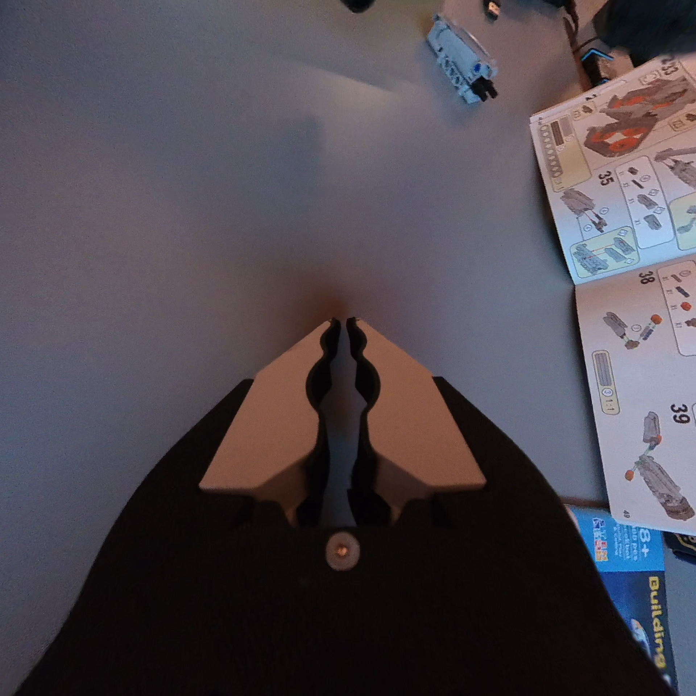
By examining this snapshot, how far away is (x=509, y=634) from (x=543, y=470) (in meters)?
0.188

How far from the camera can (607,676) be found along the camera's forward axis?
38mm

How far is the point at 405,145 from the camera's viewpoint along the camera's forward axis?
0.209m

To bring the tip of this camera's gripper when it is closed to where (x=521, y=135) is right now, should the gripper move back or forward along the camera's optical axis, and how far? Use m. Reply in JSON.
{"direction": "forward", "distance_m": 0.123}

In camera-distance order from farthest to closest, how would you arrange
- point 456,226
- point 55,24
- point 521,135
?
point 521,135 > point 456,226 > point 55,24

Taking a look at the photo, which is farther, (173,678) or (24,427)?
(24,427)

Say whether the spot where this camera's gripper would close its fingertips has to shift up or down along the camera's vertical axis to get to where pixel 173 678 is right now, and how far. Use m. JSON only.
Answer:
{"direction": "down", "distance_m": 0.056}

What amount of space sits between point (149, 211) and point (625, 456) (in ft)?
1.054

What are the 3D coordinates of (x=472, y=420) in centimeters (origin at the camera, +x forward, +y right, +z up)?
(8.0, 3.4, -2.0)

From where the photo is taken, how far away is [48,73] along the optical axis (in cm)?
12.8

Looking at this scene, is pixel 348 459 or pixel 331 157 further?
pixel 331 157

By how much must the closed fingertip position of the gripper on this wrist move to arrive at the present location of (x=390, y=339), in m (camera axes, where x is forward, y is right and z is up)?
(0.016, 0.026, -0.008)

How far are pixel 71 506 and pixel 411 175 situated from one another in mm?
247

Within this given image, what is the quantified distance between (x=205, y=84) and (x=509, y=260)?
225 mm

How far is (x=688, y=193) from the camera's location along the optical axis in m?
0.197

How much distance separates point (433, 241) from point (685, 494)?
226mm

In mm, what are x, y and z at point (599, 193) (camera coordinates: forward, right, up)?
(229, 197, 121)

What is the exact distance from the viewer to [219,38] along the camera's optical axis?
166mm

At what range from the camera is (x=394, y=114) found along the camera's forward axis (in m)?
0.212

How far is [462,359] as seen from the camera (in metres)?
0.186

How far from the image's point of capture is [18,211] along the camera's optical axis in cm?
11.3

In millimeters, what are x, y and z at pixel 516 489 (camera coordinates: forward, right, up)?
(64, 37, -31)

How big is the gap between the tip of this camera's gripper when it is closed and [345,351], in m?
0.015

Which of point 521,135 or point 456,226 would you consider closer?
point 456,226

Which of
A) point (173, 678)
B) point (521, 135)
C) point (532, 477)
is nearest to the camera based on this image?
point (173, 678)

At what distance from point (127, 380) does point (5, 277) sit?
0.182 feet

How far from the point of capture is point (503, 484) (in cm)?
6.4
